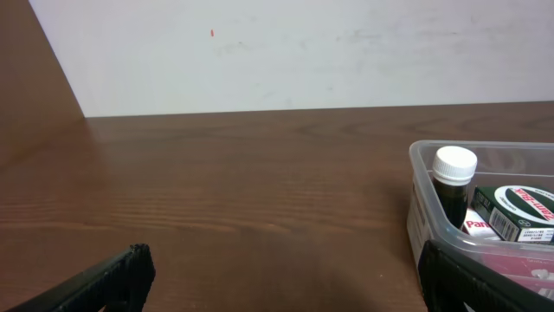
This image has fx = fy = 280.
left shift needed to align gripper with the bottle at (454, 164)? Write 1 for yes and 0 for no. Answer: 0
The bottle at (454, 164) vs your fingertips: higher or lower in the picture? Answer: higher
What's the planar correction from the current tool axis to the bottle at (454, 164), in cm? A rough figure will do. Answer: right 14; down 3
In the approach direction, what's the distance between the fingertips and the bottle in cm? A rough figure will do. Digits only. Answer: 12
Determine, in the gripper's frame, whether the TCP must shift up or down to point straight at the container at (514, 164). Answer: down
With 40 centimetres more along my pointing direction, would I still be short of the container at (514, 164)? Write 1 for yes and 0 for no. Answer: 0
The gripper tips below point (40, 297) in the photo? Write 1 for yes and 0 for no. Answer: 0
